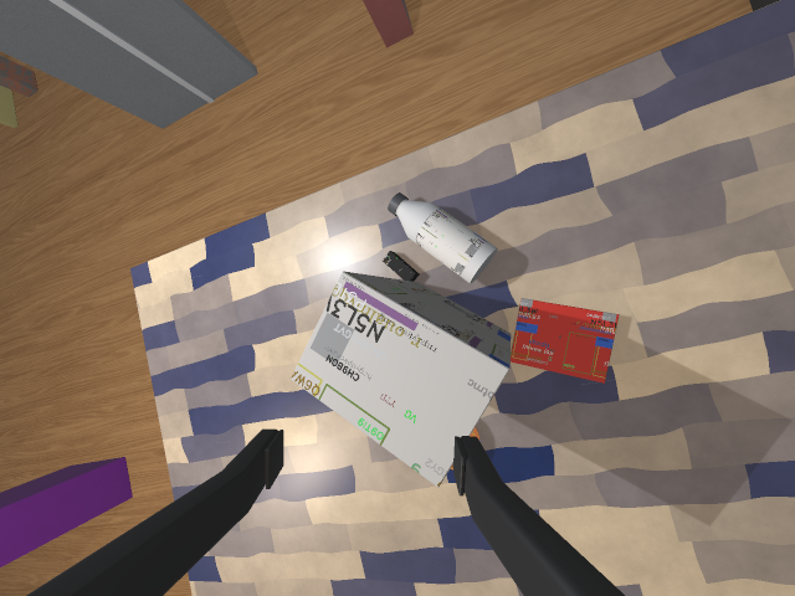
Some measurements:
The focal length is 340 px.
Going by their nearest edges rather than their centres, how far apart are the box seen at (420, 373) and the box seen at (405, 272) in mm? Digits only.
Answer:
6
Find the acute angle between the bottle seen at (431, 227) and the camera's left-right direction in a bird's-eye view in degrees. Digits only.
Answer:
38
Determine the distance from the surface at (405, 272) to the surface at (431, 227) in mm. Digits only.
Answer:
78
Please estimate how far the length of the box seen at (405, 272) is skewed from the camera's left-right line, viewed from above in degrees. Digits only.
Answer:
41
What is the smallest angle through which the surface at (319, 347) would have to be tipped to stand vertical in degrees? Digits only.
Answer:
90
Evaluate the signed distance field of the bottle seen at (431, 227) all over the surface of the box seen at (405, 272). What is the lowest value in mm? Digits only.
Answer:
31
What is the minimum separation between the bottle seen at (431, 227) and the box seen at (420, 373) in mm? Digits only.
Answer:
34
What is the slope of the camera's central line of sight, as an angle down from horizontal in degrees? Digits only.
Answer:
71
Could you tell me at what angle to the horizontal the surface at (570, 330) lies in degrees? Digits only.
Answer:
0
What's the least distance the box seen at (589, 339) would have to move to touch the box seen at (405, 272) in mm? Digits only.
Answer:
143
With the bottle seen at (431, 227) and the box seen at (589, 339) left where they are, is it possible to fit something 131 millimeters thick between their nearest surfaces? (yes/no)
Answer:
no
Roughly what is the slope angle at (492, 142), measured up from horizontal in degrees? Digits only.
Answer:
0
